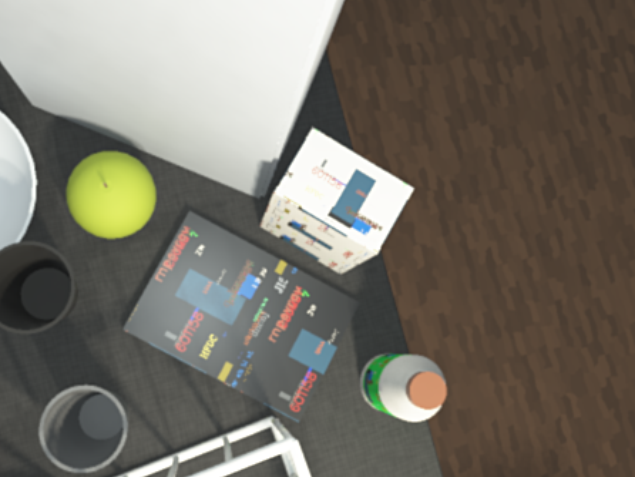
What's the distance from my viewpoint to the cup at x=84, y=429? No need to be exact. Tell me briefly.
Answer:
Its depth is about 682 millimetres.
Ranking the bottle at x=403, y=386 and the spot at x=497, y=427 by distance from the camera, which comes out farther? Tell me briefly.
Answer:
I'd go with the spot at x=497, y=427.
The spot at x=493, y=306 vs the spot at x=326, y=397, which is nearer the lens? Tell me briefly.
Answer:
The spot at x=326, y=397 is in front.
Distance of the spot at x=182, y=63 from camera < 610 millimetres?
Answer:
yes
